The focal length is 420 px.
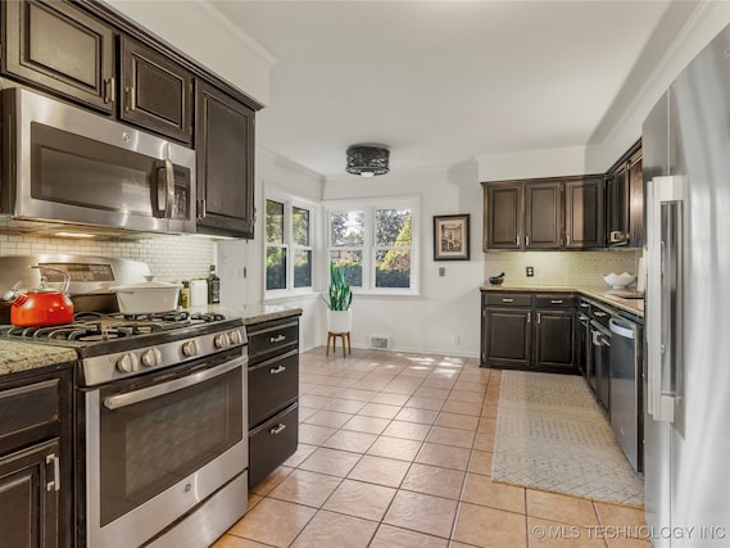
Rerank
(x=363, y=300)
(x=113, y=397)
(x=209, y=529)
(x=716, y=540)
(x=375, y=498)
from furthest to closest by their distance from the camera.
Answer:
(x=363, y=300) > (x=375, y=498) > (x=209, y=529) > (x=113, y=397) > (x=716, y=540)

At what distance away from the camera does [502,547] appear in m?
1.82

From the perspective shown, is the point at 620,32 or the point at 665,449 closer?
the point at 665,449

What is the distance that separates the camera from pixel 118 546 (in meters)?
1.40

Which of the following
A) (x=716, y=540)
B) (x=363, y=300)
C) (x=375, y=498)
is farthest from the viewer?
(x=363, y=300)

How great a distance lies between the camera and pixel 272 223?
5.21 metres

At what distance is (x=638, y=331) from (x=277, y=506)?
83.4 inches

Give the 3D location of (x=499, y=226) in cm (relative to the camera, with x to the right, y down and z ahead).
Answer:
(162, -57, 514)

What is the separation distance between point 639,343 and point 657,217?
114 cm

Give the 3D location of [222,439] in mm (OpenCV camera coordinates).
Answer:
(-646, 749, 1903)

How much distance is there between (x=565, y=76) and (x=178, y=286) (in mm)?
2920

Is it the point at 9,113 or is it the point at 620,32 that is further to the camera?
the point at 620,32

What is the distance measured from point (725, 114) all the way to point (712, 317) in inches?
21.5

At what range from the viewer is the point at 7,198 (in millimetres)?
1404

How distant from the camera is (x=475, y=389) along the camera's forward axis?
4.12 meters

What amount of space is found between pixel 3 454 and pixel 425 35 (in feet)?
8.72

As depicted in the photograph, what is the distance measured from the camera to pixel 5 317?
1699mm

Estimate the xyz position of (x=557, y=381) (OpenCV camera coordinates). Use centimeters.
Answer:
(197, 111, 439)

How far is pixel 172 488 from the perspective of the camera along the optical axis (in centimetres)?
162

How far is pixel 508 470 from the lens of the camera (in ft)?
8.17

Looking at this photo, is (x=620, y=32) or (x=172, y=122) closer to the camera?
(x=172, y=122)

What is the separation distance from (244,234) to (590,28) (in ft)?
7.70

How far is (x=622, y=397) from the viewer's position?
8.68 feet
